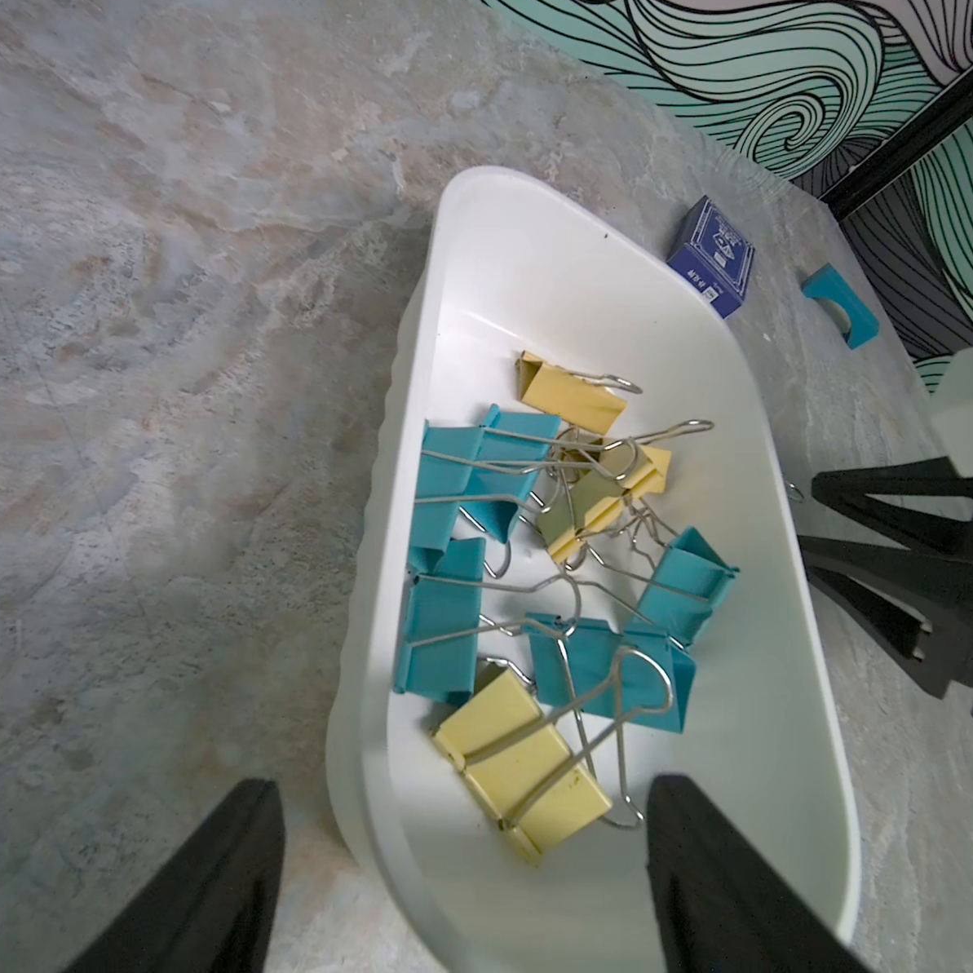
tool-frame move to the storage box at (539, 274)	Right by 3.6cm, up by 5.7cm and forward by 22.0cm.
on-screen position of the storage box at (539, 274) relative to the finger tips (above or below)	Above.
